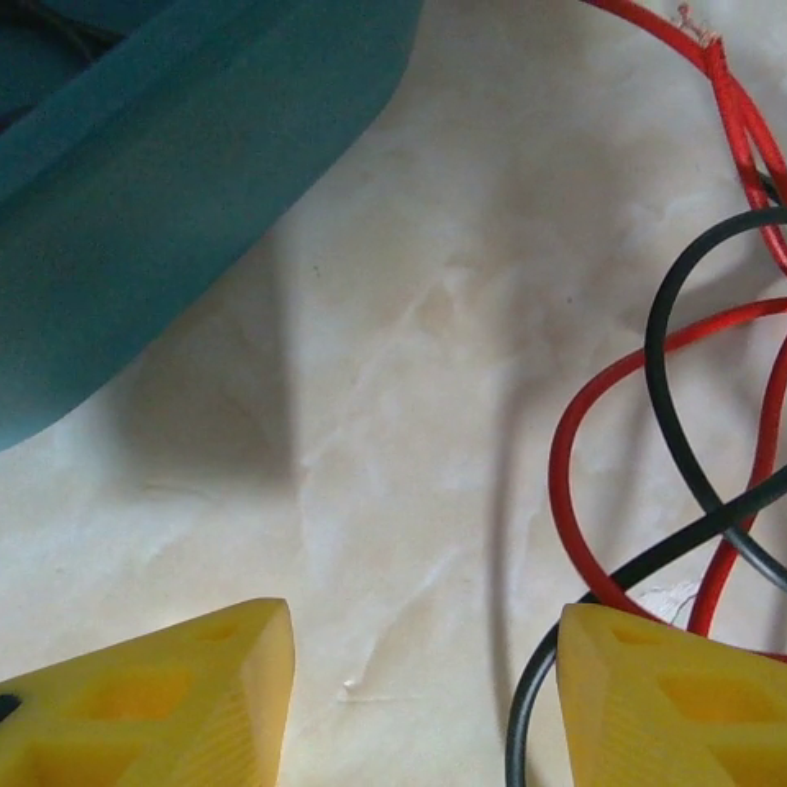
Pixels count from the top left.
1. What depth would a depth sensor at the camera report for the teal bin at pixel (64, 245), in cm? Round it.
~6 centimeters
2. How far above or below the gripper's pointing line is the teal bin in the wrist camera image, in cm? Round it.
Up by 6 centimeters
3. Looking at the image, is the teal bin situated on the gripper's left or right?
Left
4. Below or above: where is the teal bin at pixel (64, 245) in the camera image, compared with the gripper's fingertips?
Above
